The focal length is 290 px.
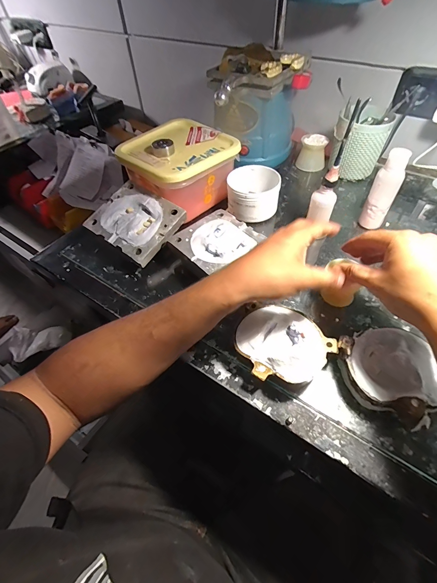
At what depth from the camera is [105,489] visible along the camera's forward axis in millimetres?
454

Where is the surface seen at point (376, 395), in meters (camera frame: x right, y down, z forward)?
(0.162, 0.106, 0.294)

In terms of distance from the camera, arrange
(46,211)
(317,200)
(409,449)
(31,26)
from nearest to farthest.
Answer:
(409,449) < (317,200) < (46,211) < (31,26)

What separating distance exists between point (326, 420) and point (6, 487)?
0.294 m

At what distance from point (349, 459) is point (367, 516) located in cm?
24.9

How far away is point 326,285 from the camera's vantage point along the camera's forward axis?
306 millimetres

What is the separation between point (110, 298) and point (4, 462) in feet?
0.784

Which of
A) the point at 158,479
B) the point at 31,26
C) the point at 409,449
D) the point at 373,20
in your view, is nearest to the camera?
the point at 409,449

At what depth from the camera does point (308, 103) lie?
0.648m

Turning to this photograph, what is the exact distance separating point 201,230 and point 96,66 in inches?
42.95

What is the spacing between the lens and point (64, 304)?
1186 mm

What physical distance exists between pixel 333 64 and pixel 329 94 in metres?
0.051

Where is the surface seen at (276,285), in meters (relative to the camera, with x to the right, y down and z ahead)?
(0.058, -0.006, 0.289)

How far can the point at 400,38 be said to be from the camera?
0.559 m

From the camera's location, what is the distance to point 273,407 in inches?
12.61

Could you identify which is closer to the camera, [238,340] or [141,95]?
[238,340]

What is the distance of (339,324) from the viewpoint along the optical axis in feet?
1.252

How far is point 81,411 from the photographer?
0.303 metres

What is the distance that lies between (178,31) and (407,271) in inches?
44.14

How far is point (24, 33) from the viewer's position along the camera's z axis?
3.239ft

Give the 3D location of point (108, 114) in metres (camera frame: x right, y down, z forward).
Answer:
(-0.367, -0.591, 0.957)

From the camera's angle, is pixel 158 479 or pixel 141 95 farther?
pixel 141 95

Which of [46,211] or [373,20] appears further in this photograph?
[46,211]
